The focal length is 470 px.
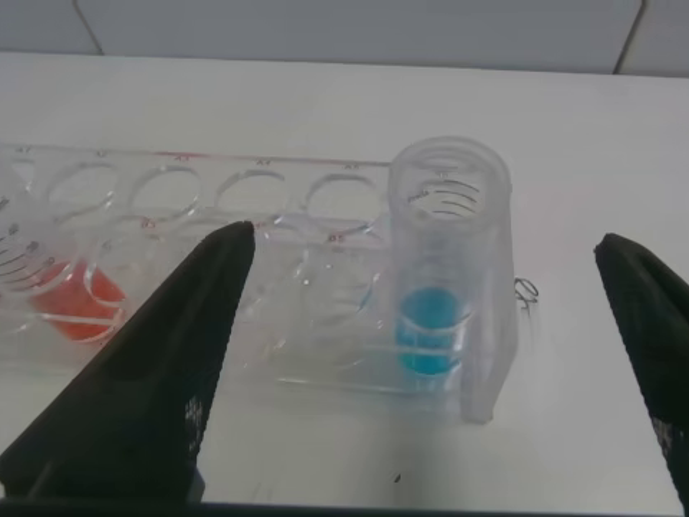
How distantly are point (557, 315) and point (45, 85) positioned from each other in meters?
0.406

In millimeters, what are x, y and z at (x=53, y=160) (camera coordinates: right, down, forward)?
(-198, -67, 336)

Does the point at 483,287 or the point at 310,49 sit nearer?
the point at 483,287

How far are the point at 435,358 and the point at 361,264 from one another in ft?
0.252

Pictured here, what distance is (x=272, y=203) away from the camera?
0.285m

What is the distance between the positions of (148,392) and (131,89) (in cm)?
35.4

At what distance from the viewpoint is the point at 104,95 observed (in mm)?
368

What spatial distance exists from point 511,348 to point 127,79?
0.346m

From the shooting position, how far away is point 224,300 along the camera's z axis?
105 millimetres

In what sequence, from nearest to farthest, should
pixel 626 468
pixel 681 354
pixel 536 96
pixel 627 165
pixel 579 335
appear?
pixel 681 354 → pixel 626 468 → pixel 579 335 → pixel 627 165 → pixel 536 96

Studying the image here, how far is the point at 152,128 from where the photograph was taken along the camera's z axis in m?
0.342

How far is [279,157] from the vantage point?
1.010 feet

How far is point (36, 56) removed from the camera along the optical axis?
40.3cm

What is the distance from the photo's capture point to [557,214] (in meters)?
0.257

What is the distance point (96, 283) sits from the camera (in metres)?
0.189

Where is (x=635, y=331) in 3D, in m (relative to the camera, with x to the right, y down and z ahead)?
(0.063, 0.016, 0.096)

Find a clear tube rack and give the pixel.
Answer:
[260, 287]

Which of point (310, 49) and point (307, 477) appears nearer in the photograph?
point (307, 477)
